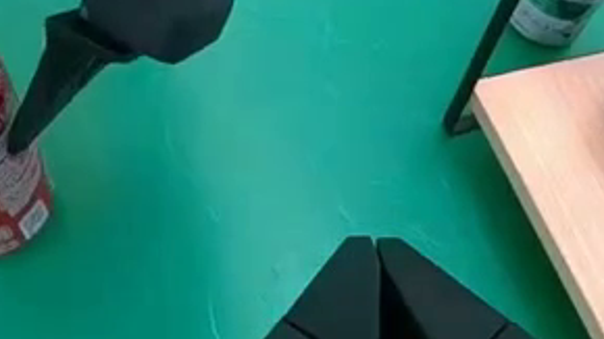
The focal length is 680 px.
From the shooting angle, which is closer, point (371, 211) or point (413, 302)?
point (413, 302)

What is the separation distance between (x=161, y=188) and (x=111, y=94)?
0.232ft

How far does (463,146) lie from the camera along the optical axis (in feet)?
1.353

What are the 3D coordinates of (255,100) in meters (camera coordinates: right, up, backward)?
(-0.028, 0.042, -0.412)

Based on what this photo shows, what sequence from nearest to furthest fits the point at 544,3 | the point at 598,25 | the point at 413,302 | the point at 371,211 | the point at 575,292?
the point at 413,302 < the point at 575,292 < the point at 371,211 < the point at 544,3 < the point at 598,25

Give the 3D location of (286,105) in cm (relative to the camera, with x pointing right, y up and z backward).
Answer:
(-0.9, 4.0, -41.2)

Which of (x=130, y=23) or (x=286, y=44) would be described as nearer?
(x=130, y=23)

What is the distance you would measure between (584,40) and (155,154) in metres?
0.304

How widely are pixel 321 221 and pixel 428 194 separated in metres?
0.066

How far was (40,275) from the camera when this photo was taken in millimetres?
342

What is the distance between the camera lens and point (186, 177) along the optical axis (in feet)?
1.246

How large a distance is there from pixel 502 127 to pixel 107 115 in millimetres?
225

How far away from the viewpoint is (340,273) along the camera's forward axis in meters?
0.089

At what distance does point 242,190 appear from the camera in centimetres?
38.0

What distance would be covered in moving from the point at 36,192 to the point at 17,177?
2.5cm

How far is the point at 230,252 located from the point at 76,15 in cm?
15.7

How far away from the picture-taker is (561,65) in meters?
0.393

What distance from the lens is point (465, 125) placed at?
1.353ft

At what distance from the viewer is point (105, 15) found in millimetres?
229

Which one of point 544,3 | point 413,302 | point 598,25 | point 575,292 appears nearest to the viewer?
point 413,302

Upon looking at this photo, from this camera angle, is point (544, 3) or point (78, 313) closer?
point (78, 313)

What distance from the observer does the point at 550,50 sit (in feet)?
1.509

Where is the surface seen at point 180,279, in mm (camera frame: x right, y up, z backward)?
(-62, -56, -350)
